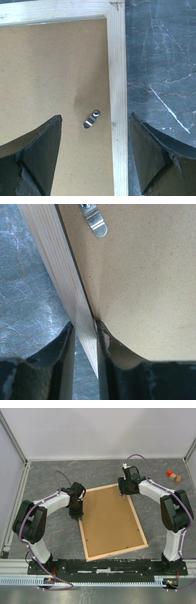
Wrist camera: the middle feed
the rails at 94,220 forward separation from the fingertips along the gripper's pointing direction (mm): 21
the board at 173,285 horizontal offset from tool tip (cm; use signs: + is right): 6.9
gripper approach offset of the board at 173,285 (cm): 1.6
